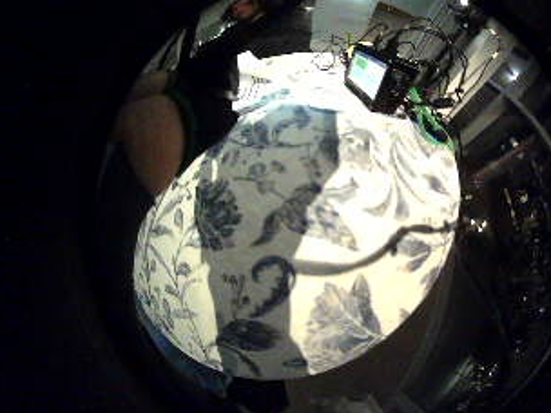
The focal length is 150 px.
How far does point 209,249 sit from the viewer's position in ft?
0.47

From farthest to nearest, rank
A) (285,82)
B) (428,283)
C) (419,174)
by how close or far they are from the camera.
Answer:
(285,82) > (419,174) > (428,283)

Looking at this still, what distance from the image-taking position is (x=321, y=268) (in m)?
0.11

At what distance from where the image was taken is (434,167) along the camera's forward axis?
10.9 centimetres

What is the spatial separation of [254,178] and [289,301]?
0.12m

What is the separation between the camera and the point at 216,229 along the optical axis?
0.15m

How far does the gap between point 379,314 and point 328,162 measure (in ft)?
0.52

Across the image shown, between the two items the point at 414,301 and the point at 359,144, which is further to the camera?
the point at 359,144

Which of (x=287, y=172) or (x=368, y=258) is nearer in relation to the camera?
(x=368, y=258)

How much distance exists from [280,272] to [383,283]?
8.9 centimetres

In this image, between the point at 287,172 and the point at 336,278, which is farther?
the point at 287,172

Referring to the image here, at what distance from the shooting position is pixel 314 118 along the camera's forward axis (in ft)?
0.57

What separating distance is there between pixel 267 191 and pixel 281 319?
0.12 metres

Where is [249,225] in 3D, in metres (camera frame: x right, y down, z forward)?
(-0.025, 0.017, 0.139)

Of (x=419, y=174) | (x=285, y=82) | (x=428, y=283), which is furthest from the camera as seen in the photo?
(x=285, y=82)

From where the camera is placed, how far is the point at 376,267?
0.10 meters

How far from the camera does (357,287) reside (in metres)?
0.10

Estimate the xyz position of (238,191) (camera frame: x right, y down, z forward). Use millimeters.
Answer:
(-39, -15, 155)

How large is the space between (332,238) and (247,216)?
0.264 feet

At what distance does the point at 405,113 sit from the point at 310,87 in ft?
0.57

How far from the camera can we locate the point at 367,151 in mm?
139

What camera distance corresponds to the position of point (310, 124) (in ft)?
0.56

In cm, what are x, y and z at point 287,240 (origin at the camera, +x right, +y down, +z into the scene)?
(0.9, 2.8, 12.6)
